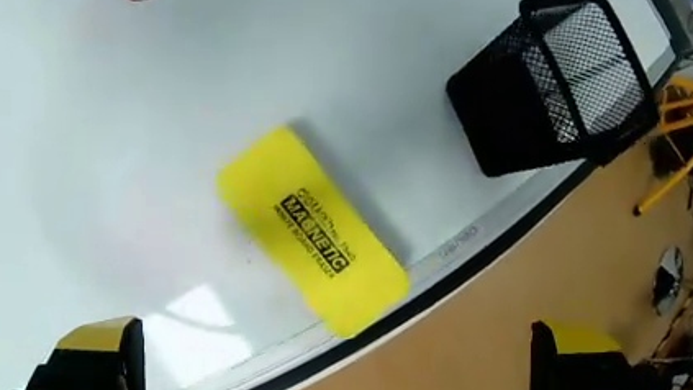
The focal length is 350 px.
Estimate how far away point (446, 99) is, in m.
0.215
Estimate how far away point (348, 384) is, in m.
0.940
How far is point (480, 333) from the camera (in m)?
0.997
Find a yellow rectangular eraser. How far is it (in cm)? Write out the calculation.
Position in the image: (276, 185)
Opposite edges: (246, 150), (380, 315)
Span in pixels = sqrt((380 - 246)^2 + (315 - 150)^2) = 213 px
Actual span: about 11.0 cm
Distance from the camera = focal length * actual span / span in pixels = 350 * 11.0 / 213 = 18.1 cm
